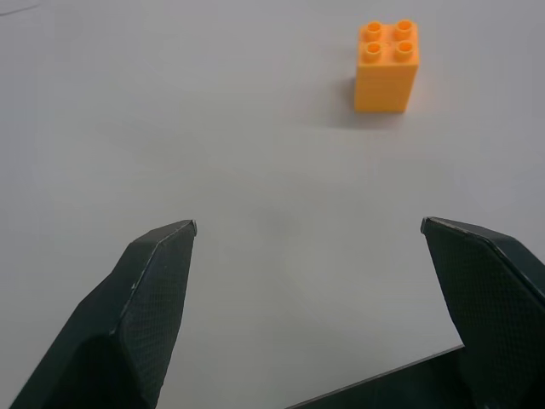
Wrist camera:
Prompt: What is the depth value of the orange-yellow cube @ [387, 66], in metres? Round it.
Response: The distance from the camera to the orange-yellow cube @ [387, 66] is 0.17 m.

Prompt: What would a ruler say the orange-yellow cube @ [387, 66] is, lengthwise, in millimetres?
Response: Measured end to end, the orange-yellow cube @ [387, 66] is approximately 46 mm.

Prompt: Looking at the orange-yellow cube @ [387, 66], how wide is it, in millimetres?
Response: Side to side, the width of the orange-yellow cube @ [387, 66] is about 31 mm.

